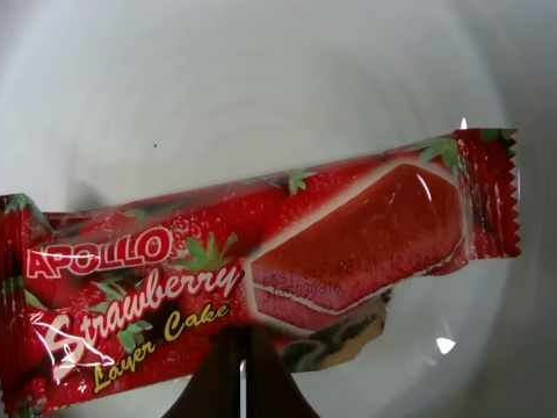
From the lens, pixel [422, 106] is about 11.2 cm away.
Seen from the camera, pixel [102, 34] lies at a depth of 10.1 cm.
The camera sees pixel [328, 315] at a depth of 9.6 cm.
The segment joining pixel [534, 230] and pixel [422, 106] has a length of 4.6 cm.
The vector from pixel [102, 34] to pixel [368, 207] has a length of 8.6 cm.
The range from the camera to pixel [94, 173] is 10.1 cm.
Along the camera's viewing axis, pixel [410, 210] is 9.8 cm out.
